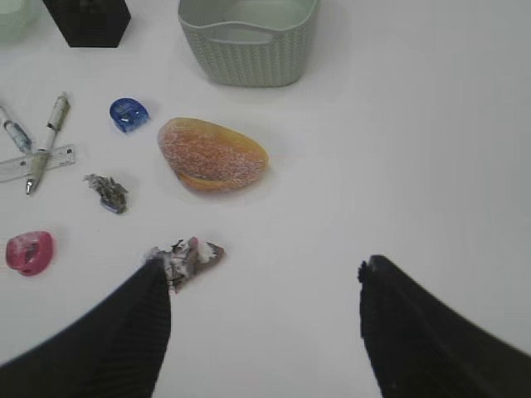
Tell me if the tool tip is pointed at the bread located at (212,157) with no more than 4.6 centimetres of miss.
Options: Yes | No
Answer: No
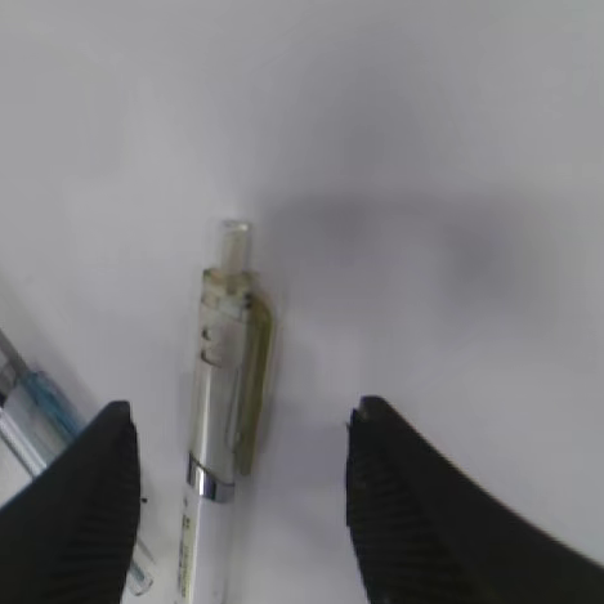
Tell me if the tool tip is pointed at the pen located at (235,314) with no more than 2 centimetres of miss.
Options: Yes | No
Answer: Yes
